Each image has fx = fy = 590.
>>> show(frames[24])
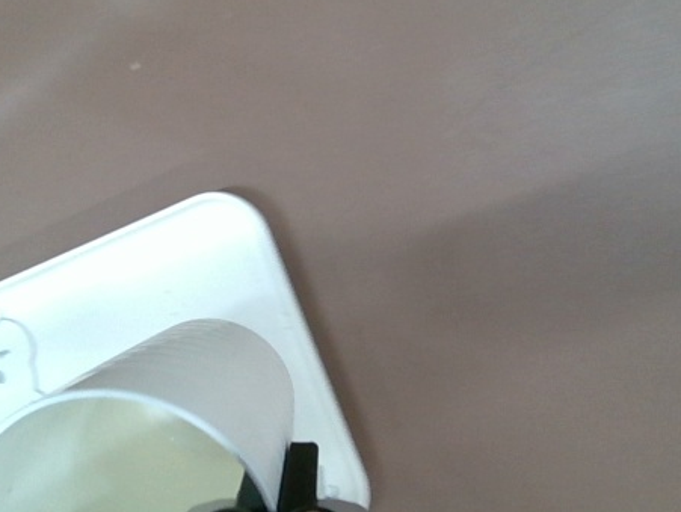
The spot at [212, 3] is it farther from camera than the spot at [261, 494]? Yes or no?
Yes
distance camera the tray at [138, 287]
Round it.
Close to 36 centimeters.
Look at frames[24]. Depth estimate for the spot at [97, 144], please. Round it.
The camera is 36 centimeters from the spot at [97, 144].
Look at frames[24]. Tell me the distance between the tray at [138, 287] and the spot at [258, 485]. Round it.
Just about 26 centimeters.
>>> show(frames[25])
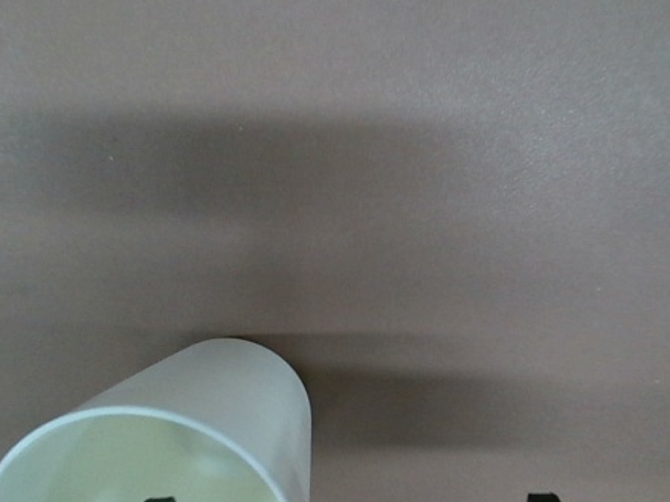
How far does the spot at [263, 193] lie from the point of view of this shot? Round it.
It's about 20 centimeters away.
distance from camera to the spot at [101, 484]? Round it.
Its depth is about 18 centimeters.
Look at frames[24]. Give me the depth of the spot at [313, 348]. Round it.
Maybe 34 centimeters.
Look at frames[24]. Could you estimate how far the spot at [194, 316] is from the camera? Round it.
About 36 centimeters from the camera.
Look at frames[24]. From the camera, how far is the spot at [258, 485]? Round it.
Close to 13 centimeters.
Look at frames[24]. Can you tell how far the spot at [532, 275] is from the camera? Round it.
Estimated at 32 centimeters.
